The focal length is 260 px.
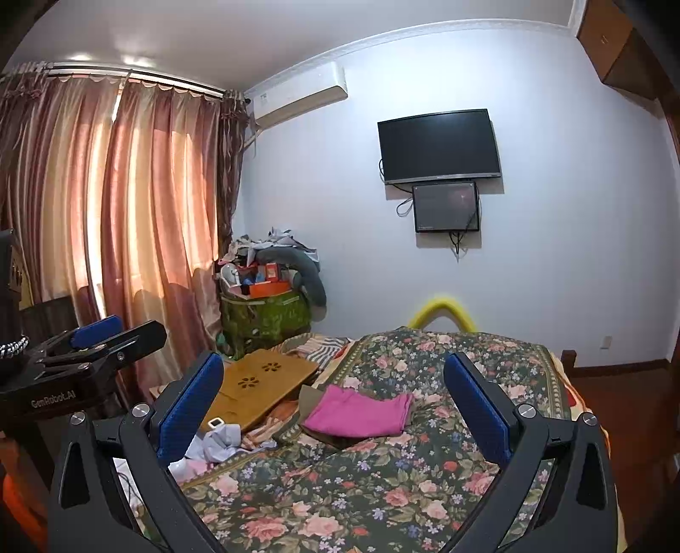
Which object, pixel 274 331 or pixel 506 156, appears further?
pixel 274 331

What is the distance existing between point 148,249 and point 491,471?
198.7 cm

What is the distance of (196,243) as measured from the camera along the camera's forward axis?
6.074 ft

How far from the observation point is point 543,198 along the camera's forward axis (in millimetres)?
1129

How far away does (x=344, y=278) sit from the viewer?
191.5 cm

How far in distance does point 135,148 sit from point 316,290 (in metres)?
1.74

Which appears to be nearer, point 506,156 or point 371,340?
point 371,340

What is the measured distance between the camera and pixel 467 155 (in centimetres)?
126.0

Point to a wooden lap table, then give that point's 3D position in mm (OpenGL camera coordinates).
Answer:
(261, 385), at (-255, -370, -871)

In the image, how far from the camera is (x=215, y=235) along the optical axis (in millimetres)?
1995

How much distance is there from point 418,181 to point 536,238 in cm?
81.6

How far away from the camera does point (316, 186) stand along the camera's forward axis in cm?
188.8

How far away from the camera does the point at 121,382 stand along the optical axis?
4.005 feet

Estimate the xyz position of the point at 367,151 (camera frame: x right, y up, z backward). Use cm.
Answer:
(24.1, 89.3, -163.8)

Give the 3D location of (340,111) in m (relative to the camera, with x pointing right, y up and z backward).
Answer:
(0.056, 1.274, -1.667)

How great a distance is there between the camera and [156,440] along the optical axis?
61 mm

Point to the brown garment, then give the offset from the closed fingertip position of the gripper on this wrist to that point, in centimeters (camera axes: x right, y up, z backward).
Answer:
(312, 395), offset (-5.8, -28.7, -57.0)

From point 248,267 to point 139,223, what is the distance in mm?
915

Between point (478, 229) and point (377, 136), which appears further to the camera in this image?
point (377, 136)
